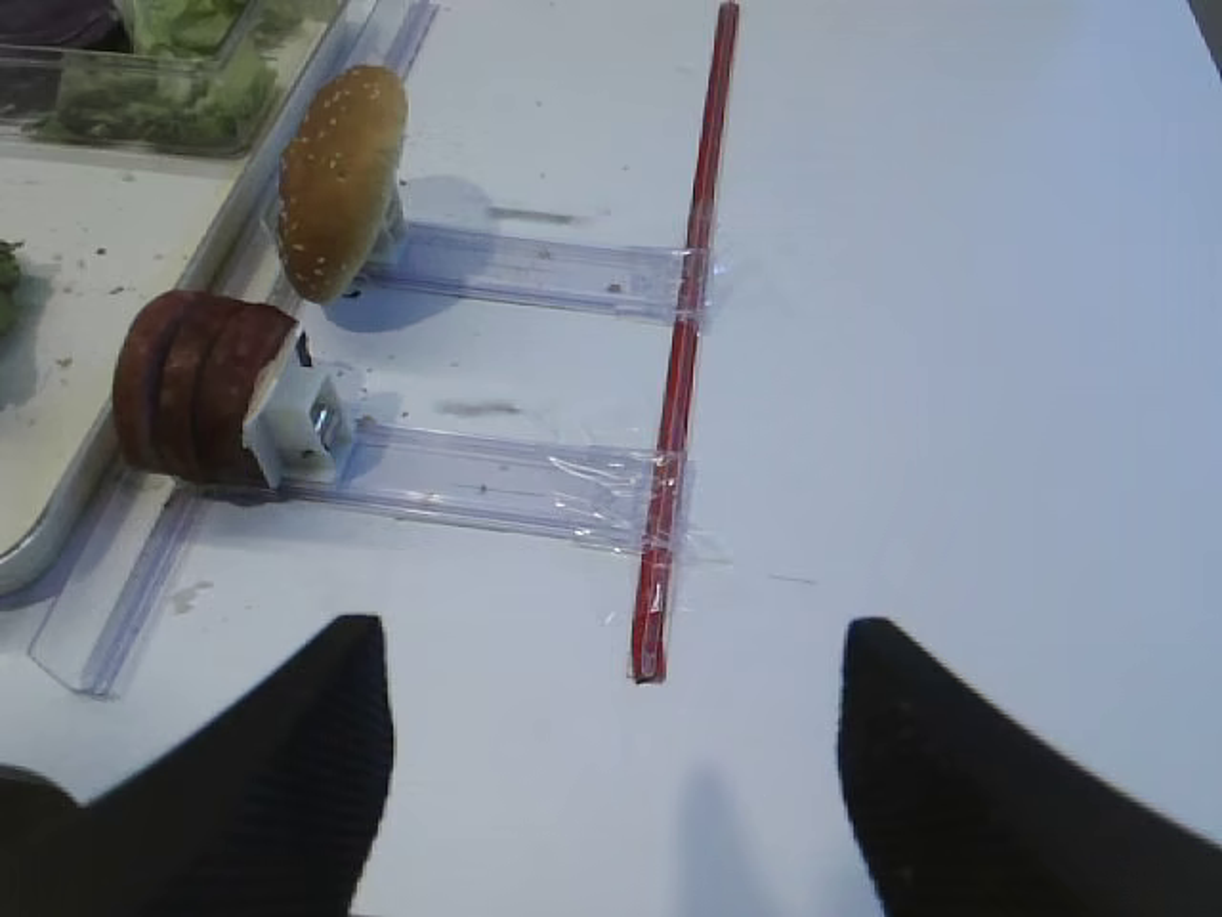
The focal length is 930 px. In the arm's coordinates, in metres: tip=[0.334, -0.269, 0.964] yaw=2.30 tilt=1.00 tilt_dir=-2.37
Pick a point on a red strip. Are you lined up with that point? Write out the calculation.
Red strip: at (652, 610)
Spot straight below the gripper: (642, 907)
Gap right in the image ≈ 0.004 m
Gap up in the image ≈ 0.089 m
Image right, in the arm's axes = (cos(yaw), sin(yaw)) = (cos(2.30), sin(2.30)) = (-0.666, 0.746)
Image up, in the arm's axes = (-sin(yaw), cos(yaw)) = (-0.746, -0.666)
Move = gap right × image right + gap up × image up = 0.004 × (-0.666, 0.746) + 0.089 × (-0.746, -0.666) = (-0.069, -0.056) m
Target = tip + move = (0.334, -0.269) + (-0.069, -0.056) = (0.265, -0.325) m
Distance to move = √((-0.069)² + (-0.056)²) = 0.089 m
Lined up (within 0.02 m)? 0.089 ≥ 0.02, so no
